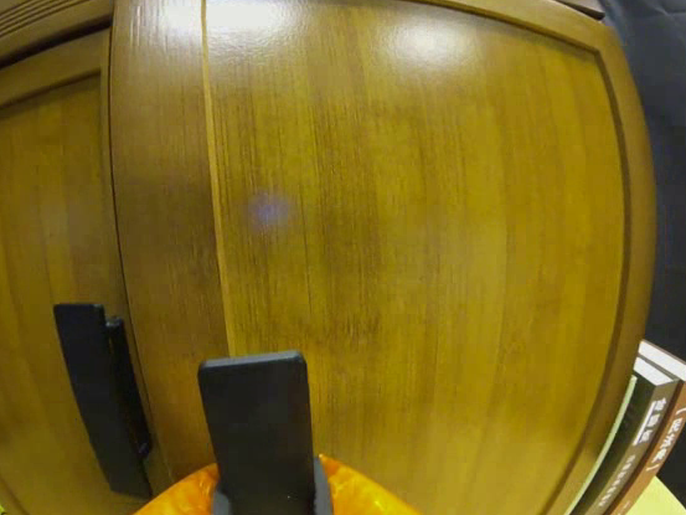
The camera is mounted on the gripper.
I want to know how far the surface at x=44, y=448 is from the camera. Use m. Number only.
=> 0.212
Is the camera more than 0.4 meters away from the surface at x=4, y=271? Reply YES or NO.
=> NO
Work out how far the surface at x=9, y=441 is from the surface at x=4, y=271. Use m. Number only.
=> 0.182
Give me the depth of the surface at x=199, y=338. Use m. Number only.
=> 0.137
Hey, which is nearer the camera, the surface at x=458, y=488 or the surface at x=112, y=421?
=> surface at x=112, y=421
In this photo, does the surface at x=9, y=441 lie less than 0.08 meters from the point the shot was taken from? Reply YES or NO.
=> NO
how far away is the surface at x=279, y=83 from the camera in this shot
Use m. Number only.
=> 0.146
how far between the surface at x=279, y=83 and the surface at x=112, y=421
Use m. Number only.
=> 0.206
